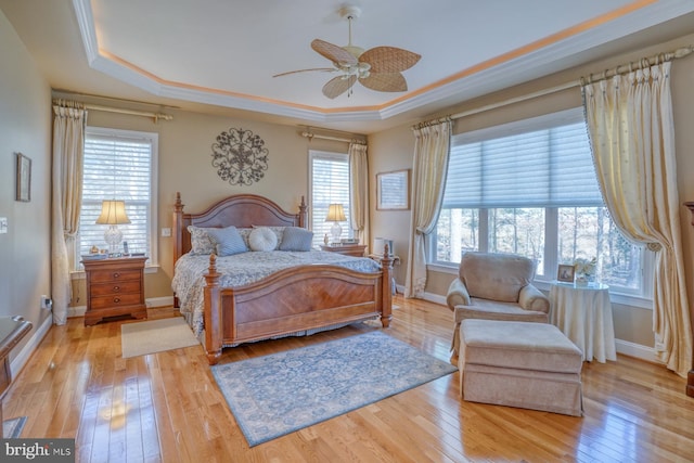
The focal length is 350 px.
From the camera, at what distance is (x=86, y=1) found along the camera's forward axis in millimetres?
2531

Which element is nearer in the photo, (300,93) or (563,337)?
(563,337)

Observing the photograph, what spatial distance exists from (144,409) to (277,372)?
93cm

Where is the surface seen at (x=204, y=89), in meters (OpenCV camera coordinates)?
(-1.80, -1.79, 4.44)

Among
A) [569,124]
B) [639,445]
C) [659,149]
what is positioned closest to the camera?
[639,445]

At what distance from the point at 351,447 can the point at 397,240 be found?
403cm

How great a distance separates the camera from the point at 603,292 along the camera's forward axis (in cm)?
303

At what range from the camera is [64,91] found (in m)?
4.14

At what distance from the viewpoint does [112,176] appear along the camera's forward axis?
448 cm

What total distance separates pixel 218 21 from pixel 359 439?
325cm

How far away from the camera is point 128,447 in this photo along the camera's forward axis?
1922 mm

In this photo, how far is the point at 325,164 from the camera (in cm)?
605

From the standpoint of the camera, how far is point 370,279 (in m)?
3.93

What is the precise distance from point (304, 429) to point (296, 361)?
0.96 meters

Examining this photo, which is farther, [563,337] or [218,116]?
[218,116]

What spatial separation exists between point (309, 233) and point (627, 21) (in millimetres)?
3959

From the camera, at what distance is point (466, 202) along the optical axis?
470cm

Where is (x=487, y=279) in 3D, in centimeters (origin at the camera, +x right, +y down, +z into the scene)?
(142, 48, 357)

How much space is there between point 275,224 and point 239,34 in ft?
9.46

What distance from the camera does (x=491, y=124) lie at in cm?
429

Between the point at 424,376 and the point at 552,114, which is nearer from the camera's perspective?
the point at 424,376

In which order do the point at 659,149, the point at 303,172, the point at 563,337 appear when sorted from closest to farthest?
the point at 563,337 → the point at 659,149 → the point at 303,172

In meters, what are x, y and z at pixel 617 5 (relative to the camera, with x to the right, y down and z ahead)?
(2.07, -1.73, 2.70)
